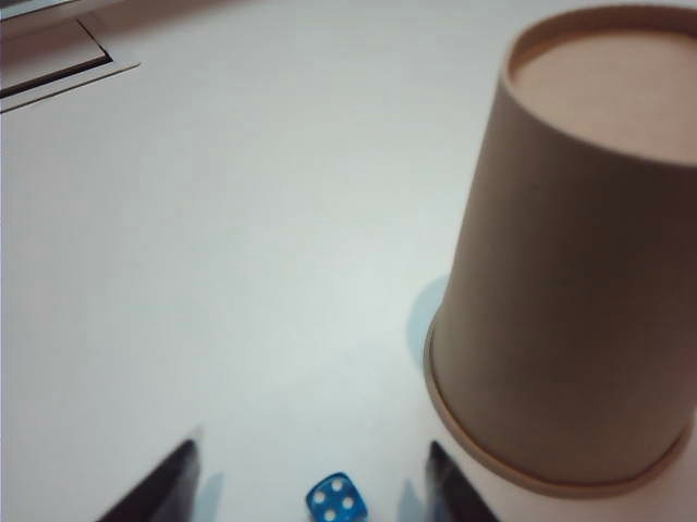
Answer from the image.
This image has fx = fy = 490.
### Point (399, 477) or point (203, 104): which one is nearer the camera?
[A] point (203, 104)
[B] point (399, 477)
B

### Tell which is farther away: the blue die seen at (337, 502) or point (655, 44).
[A] the blue die seen at (337, 502)
[B] point (655, 44)
A

### How far are the blue die seen at (337, 502) and point (399, 477) from each other?
[A] 4 centimeters
[B] 1 centimeter
[C] 2 centimeters
[D] 9 centimeters
C

### What's the distance to point (575, 402) from the camera position?
[A] 5 centimeters
[B] 10 centimeters
B

### camera to point (488, 387) distance pls
[A] 3 centimeters
[B] 12 centimeters
[C] 7 centimeters
[D] 4 centimeters
B

### Is point (663, 177) less than 3.8 centimeters away from where the picture was taken?
[A] No
[B] Yes
A

### Give me the depth of point (66, 158).
[A] 24 centimeters
[B] 80 centimeters
[C] 44 centimeters
A

